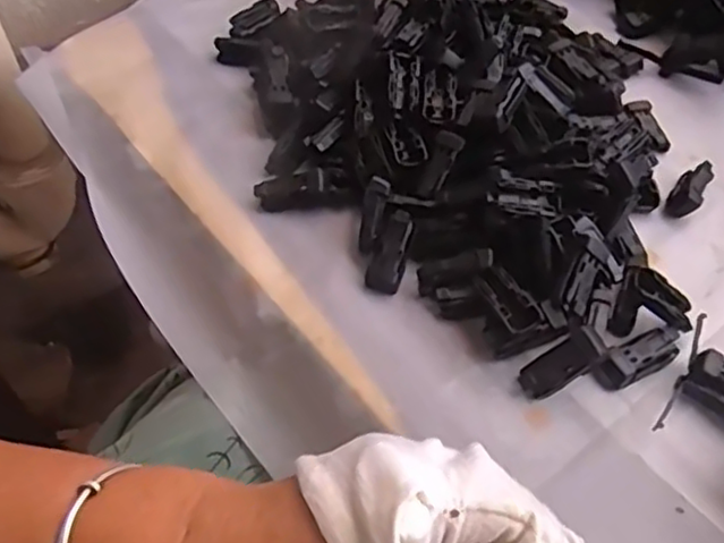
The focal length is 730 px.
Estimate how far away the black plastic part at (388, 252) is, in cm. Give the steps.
Endpoints: (406, 211), (376, 292)
True span ≈ 5.3 cm
Span in pixels = √((406 - 376)² + (292 - 211)²) = 86 px
Depth = focal length × true span / span in pixels = 730 × 5.3 / 86 = 45.0 cm
